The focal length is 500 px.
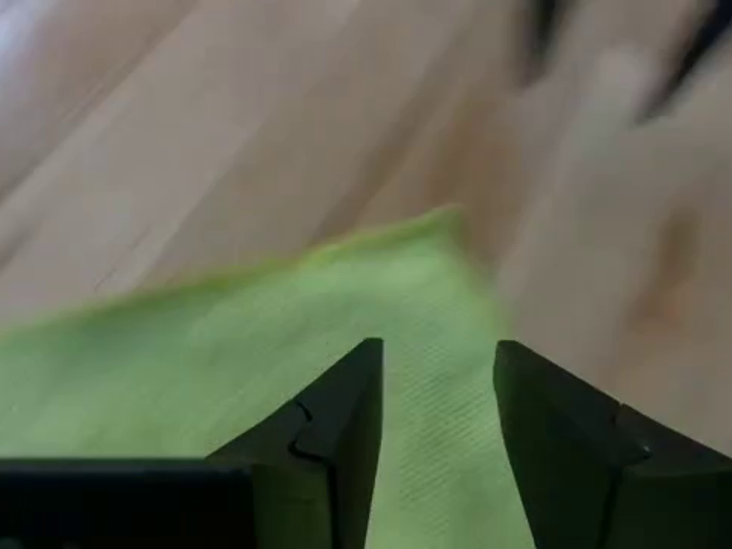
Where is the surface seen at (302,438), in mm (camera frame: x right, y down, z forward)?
(-8, 21, 64)

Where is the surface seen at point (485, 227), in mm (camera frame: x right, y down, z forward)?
(34, -13, 137)

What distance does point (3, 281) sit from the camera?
0.390 ft

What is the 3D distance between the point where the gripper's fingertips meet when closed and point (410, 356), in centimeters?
2.0

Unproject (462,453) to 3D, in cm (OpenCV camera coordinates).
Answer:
(2.4, 4.5, 12.1)

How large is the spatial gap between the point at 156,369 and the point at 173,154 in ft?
0.182

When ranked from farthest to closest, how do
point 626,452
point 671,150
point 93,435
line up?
point 671,150 > point 93,435 > point 626,452

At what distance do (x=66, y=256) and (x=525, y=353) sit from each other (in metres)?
0.108

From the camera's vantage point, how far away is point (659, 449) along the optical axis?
0.059 m

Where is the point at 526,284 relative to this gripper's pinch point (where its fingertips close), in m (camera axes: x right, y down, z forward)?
(0.026, -0.017, 0.024)

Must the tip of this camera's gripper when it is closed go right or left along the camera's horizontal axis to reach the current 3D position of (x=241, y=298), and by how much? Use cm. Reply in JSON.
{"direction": "left", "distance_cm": 5.0}

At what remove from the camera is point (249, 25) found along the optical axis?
0.488 ft

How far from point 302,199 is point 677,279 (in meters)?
0.110

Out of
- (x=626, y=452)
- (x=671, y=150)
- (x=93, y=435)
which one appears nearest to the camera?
(x=626, y=452)

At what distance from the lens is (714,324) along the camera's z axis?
135 mm

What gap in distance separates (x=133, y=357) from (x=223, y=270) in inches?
1.15

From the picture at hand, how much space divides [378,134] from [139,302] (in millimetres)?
77

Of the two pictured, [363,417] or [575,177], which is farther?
[575,177]

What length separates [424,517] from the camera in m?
0.117

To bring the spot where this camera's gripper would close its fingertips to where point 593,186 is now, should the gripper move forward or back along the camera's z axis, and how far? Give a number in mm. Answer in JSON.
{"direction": "forward", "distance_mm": 36}

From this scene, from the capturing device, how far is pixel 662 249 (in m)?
0.141

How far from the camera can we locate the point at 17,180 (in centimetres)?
12.6

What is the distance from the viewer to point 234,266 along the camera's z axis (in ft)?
0.424

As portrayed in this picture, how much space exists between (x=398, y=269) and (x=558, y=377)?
5.9cm

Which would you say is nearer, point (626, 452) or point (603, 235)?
point (626, 452)

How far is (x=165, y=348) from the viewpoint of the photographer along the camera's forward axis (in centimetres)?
12.2
